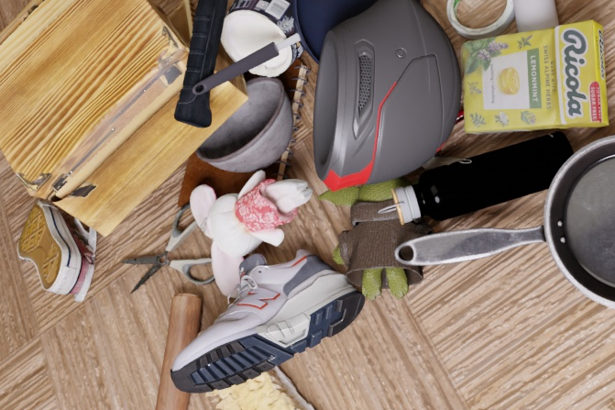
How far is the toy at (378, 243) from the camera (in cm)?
102.3
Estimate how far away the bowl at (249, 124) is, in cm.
112.0
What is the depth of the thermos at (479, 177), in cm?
97.4
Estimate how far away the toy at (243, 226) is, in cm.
108.2
